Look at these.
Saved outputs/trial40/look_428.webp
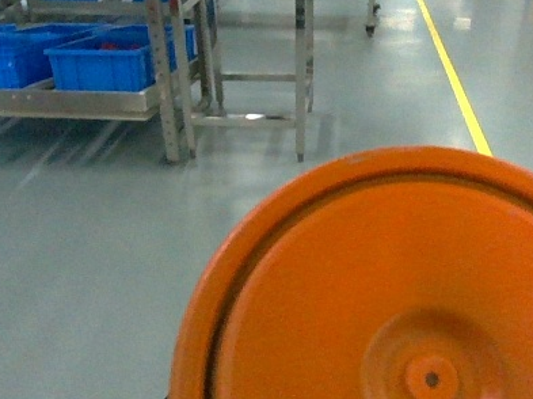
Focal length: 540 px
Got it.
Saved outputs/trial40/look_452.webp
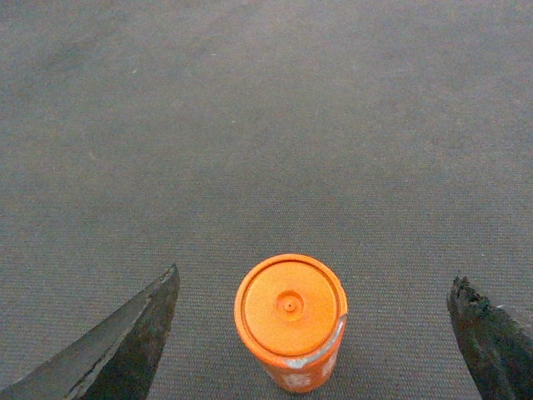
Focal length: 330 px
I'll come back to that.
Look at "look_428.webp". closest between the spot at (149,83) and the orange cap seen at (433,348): The orange cap seen at (433,348).
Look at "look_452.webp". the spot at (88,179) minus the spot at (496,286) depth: 98 mm.
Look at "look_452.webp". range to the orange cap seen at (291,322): 128 mm.
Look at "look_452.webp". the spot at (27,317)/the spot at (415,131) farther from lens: The spot at (415,131).
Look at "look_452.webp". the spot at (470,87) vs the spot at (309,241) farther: The spot at (470,87).
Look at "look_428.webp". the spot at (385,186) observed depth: 77 mm.
